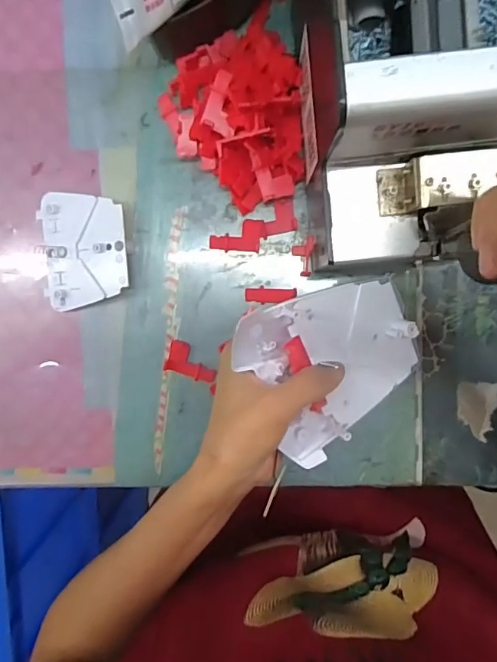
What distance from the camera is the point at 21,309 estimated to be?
13.75 inches

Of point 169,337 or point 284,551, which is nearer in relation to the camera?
point 284,551

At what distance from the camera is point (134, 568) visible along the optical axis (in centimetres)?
30.6

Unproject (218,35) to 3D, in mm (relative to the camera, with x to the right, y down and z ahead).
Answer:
(-20, -201, 321)

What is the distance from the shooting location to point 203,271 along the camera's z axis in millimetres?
345

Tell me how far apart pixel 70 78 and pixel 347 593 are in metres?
0.387

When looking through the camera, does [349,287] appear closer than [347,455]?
Yes

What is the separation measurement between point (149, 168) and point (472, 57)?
0.219 m

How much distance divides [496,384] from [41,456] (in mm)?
345

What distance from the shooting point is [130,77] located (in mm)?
338

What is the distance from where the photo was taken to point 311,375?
272 millimetres

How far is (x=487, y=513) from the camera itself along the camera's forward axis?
3.321 feet

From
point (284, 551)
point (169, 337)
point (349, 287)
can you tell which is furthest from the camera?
point (169, 337)

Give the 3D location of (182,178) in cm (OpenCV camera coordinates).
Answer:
(-4.8, -10.9, 33.9)

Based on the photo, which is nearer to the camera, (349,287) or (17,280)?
(349,287)

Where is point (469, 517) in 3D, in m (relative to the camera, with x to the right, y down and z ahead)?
(0.201, 0.170, 0.429)

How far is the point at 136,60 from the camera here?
1.106 ft

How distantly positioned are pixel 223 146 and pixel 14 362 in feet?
0.723

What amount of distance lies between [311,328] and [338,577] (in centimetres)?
15.3

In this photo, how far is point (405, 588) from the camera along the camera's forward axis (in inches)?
10.70

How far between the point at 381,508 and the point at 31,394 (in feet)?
0.927

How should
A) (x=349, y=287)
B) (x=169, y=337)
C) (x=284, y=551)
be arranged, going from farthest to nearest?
(x=169, y=337) → (x=284, y=551) → (x=349, y=287)

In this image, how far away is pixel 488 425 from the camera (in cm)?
34.8
